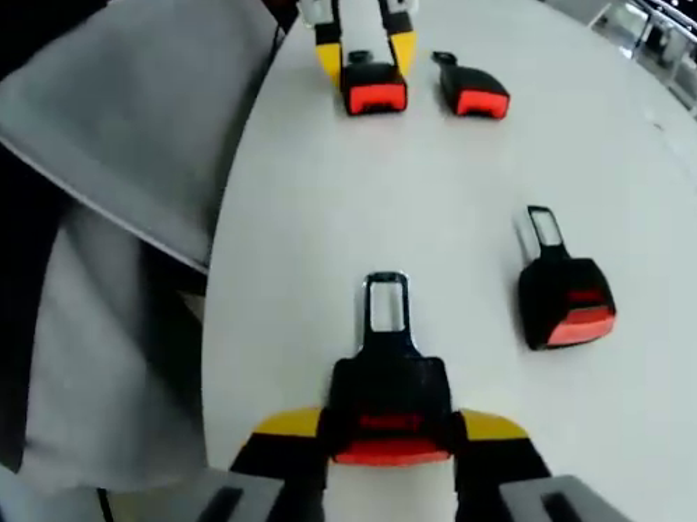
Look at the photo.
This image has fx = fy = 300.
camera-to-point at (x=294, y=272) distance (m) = 0.16
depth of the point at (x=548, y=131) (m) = 0.21
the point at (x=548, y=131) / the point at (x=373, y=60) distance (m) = 0.20
